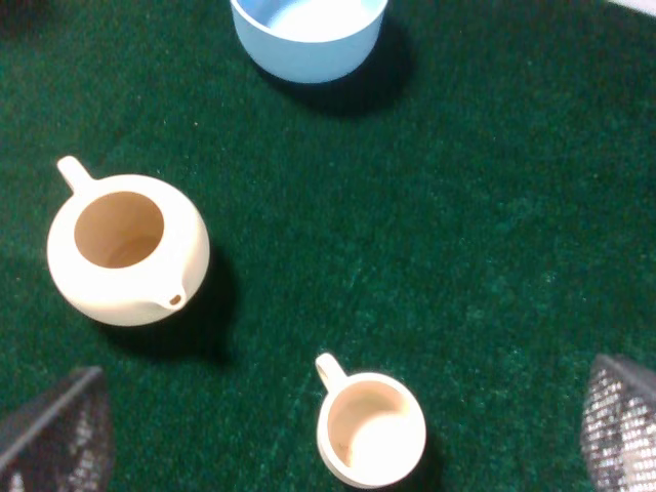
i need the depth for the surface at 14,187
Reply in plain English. The distance between the lens and the surface at 14,187 is 416 mm.
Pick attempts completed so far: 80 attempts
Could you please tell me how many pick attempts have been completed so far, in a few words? 80 attempts
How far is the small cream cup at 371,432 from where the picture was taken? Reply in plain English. The range from the camera to the small cream cup at 371,432 is 361 mm.
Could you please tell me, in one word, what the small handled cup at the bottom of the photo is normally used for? Drinking
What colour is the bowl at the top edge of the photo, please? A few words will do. Light blue
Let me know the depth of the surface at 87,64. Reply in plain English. From the lens, the surface at 87,64 is about 462 mm away.
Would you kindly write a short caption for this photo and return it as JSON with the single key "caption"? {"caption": "A cream pot with a spout, a small cream cup and a light blue bowl on a dark green surface"}
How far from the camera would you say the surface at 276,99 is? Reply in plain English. The estimated depth of the surface at 276,99 from the camera is 459 mm.
